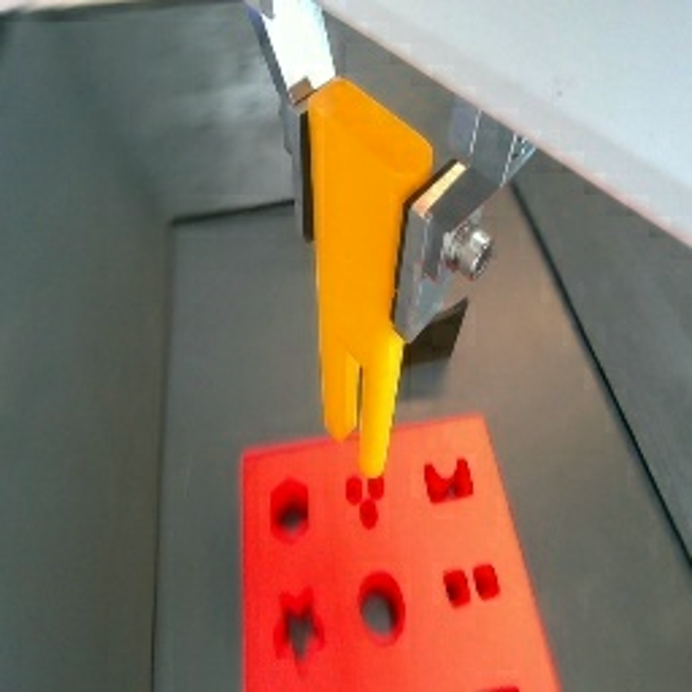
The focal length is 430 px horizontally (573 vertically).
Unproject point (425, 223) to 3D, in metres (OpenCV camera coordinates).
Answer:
(0.021, -0.023, 0.102)

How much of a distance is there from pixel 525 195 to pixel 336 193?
0.573 meters

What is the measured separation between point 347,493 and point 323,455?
1.31 inches

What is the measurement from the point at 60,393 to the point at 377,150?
0.369 m

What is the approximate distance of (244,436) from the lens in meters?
0.446

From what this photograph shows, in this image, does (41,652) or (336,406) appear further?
(41,652)

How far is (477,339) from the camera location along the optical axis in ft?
1.661

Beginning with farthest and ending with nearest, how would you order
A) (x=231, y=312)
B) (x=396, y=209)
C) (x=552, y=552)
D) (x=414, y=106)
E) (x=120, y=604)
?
(x=414, y=106) → (x=231, y=312) → (x=552, y=552) → (x=120, y=604) → (x=396, y=209)

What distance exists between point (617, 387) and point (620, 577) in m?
0.158

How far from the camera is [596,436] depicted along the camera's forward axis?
0.454m

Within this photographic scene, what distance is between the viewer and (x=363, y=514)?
372 millimetres

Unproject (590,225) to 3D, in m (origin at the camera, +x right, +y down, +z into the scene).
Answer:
(0.322, -0.118, 0.535)

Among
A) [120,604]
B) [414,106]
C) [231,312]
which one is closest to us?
[120,604]

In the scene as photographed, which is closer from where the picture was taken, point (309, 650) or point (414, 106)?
point (309, 650)

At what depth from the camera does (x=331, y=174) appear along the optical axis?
0.124 m

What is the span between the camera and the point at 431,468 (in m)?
0.385

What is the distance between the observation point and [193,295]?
527 millimetres

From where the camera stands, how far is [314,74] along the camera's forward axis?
4.72 inches

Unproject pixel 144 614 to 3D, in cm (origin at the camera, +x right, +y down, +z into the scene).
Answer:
(-16.4, 17.0, 35.6)

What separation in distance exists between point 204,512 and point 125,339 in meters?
0.161

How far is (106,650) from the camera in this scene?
12.79 inches

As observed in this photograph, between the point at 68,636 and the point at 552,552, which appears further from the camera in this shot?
the point at 552,552
